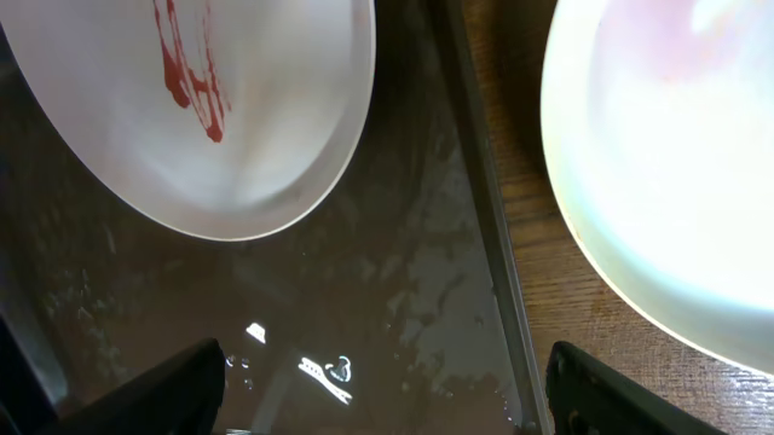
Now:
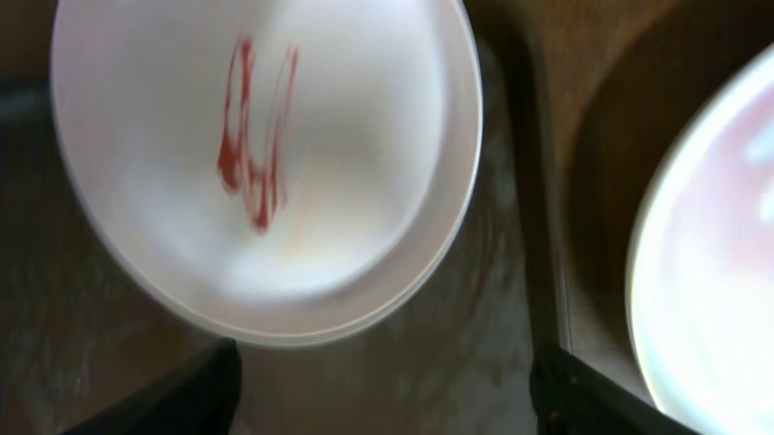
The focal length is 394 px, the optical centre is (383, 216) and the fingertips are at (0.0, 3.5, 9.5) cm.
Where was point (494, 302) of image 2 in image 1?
[436, 177]
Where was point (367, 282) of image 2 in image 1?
[314, 176]
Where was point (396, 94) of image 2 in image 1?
out of view
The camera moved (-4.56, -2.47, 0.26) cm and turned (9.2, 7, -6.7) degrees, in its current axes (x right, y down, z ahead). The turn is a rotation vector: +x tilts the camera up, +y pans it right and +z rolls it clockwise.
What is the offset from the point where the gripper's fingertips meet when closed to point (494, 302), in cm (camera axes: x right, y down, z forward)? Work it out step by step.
In image 1: (436, 177)
Lens distortion: small
Corrected for the turn = (436, 177) rotated by (-9.2, -7, 6.7) degrees = (388, 244)
Disparity in x = 388 - 494 = -106 px
Pixels from centre = 388 - 383 = 5 px
Depth = (focal length * move right - pixels from centre * move ahead) / disparity = (394 * (-4.56) - 5 * 0.26) / (-106) = (-1796.64 - 1.3) / (-106) = -1797.94 / (-106) = 17.0 cm
Right of the camera = (x - centre x) * depth / focal length = (494 - 383) * 17.0 / 394 = 4.8 cm
Down from the camera = (y - centre y) * depth / focal length = (302 - 216) * 17.0 / 394 = 3.7 cm
From the fingertips = (right, down, depth) - fingertips = (4.8, 3.7, 17.0) - (0.0, 3.5, 9.5) = (4.8, 0.2, 7.5) cm
If I closed now, would that point be between the fingertips? no
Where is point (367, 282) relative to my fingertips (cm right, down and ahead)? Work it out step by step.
In image 1: (314, 176)
Lens distortion: small
Corrected for the turn = (314, 176) rotated by (-9.2, -7, 6.7) degrees = (265, 228)
Disparity in x = 265 - 367 = -102 px
Pixels from centre = 265 - 383 = -118 px
Depth = (focal length * move right - pixels from centre * move ahead) / disparity = (394 * (-4.56) - (-118) * 0.26) / (-102) = (-1796.64 - (-30.68)) / (-102) = -1765.96 / (-102) = 17.3 cm
Right of the camera = (x - centre x) * depth / focal length = (367 - 383) * 17.3 / 394 = -0.7 cm
Down from the camera = (y - centre y) * depth / focal length = (282 - 216) * 17.3 / 394 = 2.9 cm
From the fingertips = (right, down, depth) - fingertips = (-0.7, 2.9, 17.3) - (0.0, 3.5, 9.5) = (-0.7, -0.6, 7.8) cm
If I closed now, would that point be between the fingertips? no
